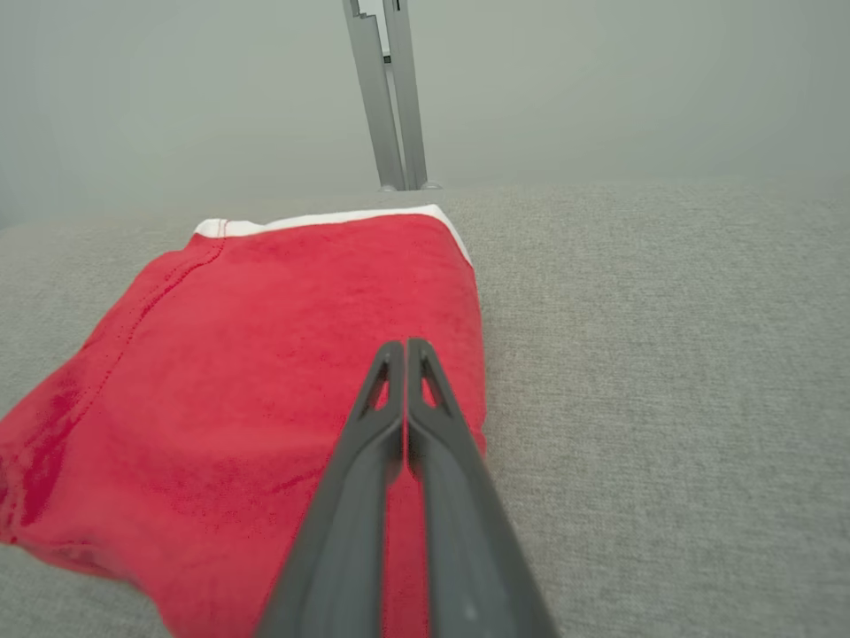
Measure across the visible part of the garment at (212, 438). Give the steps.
True size ≈ 17.7 cm
Edges: (55, 564), (460, 241)
Size in pixels = √((460 - 55)² + (564 - 241)²) = 518 px
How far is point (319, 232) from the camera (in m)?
0.197
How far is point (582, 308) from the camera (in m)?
0.219
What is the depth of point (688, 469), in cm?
15.1
